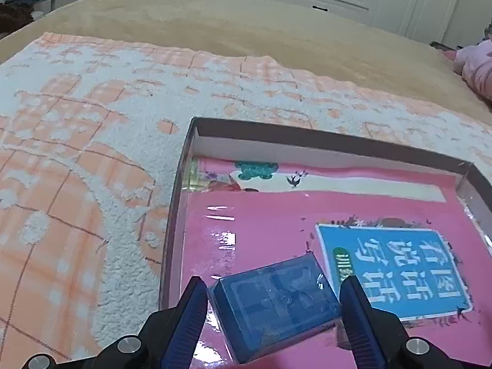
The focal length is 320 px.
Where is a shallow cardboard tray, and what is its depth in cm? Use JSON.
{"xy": [324, 135], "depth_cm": 27.1}
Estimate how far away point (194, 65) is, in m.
0.413
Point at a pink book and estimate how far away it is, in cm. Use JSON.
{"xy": [272, 220], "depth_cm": 23.0}
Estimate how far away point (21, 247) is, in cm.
15.9
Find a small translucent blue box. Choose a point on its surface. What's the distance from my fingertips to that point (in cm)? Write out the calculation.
Where the fingertips would meet: pixel (270, 291), depth ≈ 13.1 cm
Small translucent blue box: pixel (278, 316), depth ≈ 10.2 cm
Ahead = object depth - fingertip depth = 10.2 - 13.1 = -2.9 cm
Right of the fingertips ≈ 0.2 cm
Down from the fingertips ≈ 0.1 cm
Straight-line distance = √(ahead² + right² + down²) = √((-2.9)² + 0.2² + 0.1²) = 2.9 cm
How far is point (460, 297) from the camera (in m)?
0.212
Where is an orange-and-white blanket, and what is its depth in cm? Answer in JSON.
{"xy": [14, 215], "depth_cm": 17.2}
